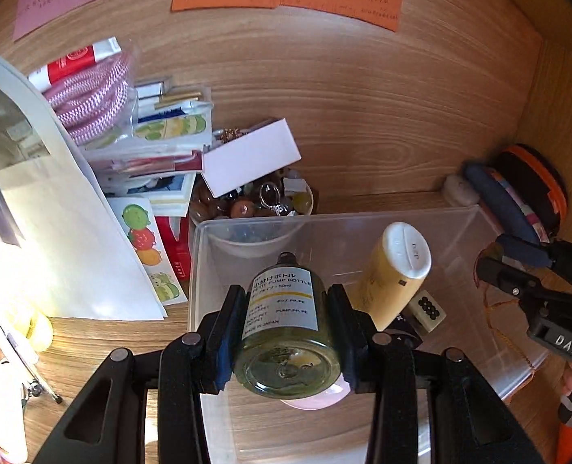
am i right that pixel [389, 219] is further from camera than pixel [216, 345]
(A) Yes (B) No
(A)
For this image, is the camera closer to pixel [309, 361] or not, when compared with pixel [75, 253]?
(A) Yes (B) No
(A)
Compare pixel [406, 326] with pixel [257, 299]: which one is closer to the camera?
(A) pixel [257, 299] (B) pixel [406, 326]
(A)
Pixel [210, 236] is how far from the camera?
(A) 6.0 inches (B) 11.1 inches
(A)
Give the 3D distance separating pixel [406, 326] and pixel [309, 361].
(A) 1.7 inches (B) 5.1 inches (C) 8.8 inches (D) 2.9 inches
(B)
Estimate the distance that separates pixel [389, 219] and pixel [216, 345].
(A) 17.2 inches (B) 9.9 inches (C) 5.8 inches (D) 3.3 inches
(C)
